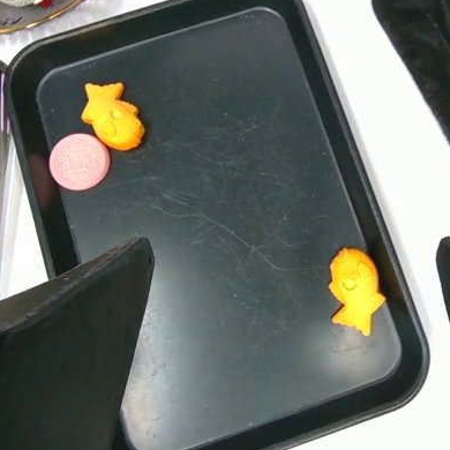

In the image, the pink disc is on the left.
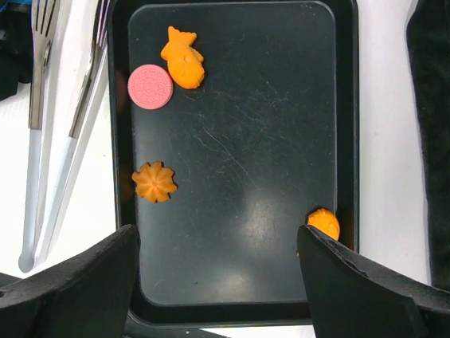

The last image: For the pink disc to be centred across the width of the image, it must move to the right.
